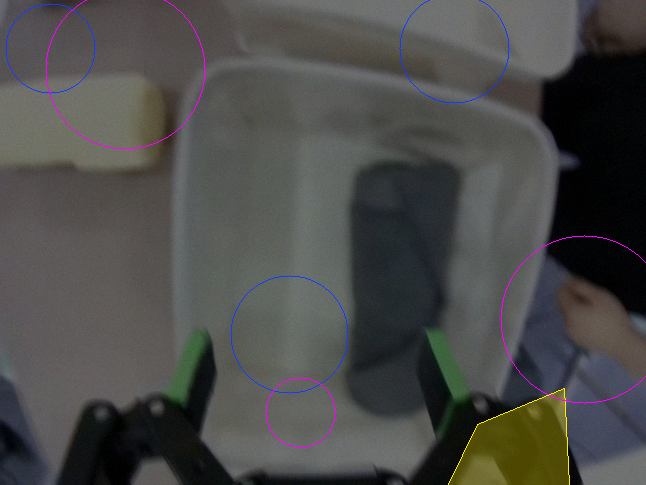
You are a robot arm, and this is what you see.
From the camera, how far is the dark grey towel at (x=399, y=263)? 9.7 inches
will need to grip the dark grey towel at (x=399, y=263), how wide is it 2.7 inches
